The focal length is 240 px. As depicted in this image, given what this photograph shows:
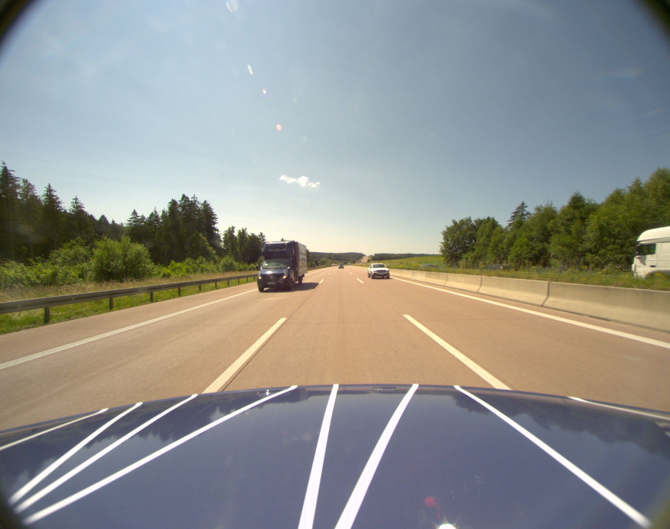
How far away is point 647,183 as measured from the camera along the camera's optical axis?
32.4 m

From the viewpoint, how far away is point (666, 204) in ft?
98.7

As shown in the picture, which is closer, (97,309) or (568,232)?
(97,309)

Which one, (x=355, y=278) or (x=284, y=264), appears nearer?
(x=284, y=264)

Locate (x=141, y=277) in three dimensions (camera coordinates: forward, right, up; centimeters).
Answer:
(2834, -2349, -120)

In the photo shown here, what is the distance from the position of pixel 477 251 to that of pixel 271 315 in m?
74.3

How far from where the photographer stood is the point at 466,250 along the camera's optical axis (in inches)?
2994

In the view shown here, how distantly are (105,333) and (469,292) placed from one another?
13.8m

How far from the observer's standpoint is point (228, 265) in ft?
180

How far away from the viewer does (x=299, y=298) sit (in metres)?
11.6

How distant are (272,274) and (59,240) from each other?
105 m

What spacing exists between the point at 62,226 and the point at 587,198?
450 ft

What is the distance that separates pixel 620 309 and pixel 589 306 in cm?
67

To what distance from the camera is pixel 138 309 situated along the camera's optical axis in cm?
989

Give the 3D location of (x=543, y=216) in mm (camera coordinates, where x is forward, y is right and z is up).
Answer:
(45973, 40455, 9974)

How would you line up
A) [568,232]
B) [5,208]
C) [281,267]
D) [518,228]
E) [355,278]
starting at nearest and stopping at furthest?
[281,267], [355,278], [568,232], [518,228], [5,208]

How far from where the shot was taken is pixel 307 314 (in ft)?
25.9

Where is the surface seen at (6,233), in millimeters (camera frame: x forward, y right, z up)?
(68621, -96319, 9852)

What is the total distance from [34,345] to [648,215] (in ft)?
170

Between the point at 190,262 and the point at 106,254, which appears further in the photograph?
the point at 190,262

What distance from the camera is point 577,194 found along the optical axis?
41191mm

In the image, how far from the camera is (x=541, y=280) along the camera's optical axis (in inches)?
328

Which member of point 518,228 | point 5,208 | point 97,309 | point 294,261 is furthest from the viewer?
point 5,208
